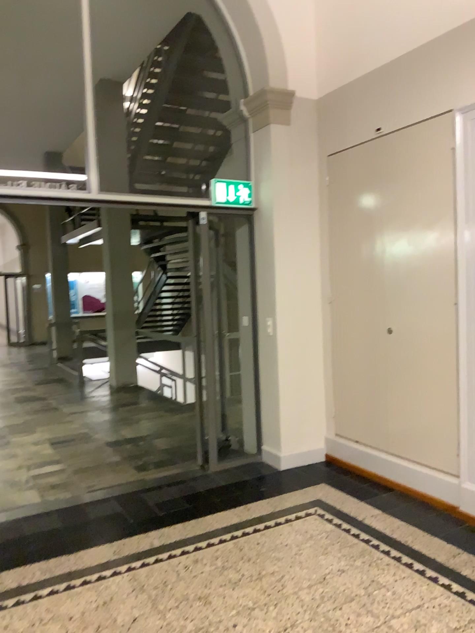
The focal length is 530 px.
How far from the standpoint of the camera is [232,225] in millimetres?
4680

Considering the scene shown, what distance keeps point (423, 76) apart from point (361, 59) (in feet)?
2.09

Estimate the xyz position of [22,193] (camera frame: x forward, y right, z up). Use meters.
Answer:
(3.61, -1.47, 0.80)

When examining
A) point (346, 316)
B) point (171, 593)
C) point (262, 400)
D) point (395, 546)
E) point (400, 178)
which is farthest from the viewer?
point (262, 400)

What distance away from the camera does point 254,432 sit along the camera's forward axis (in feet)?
15.2

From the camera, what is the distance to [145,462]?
4551 mm

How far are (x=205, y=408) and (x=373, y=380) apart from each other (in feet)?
4.48

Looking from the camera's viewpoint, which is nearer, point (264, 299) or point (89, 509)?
point (89, 509)

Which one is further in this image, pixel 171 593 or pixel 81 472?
pixel 81 472

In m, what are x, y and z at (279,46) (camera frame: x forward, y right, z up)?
(4.18, 0.34, 2.09)

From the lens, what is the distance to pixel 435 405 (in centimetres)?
340

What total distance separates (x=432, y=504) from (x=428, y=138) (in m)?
2.36

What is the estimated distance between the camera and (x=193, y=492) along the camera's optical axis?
151 inches

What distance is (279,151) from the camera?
4.15 metres

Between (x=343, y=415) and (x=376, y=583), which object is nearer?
(x=376, y=583)

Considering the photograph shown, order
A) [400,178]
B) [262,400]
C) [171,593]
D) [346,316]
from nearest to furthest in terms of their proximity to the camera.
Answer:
1. [171,593]
2. [400,178]
3. [346,316]
4. [262,400]

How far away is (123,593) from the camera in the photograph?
8.44 feet

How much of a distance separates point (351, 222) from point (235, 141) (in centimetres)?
133

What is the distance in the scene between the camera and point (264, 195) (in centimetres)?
421

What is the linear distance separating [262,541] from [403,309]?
1.77 m

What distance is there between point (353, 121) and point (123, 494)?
3.26 meters

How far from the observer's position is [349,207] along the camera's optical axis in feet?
13.3

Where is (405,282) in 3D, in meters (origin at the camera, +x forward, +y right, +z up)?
(3.59, 1.16, 0.19)
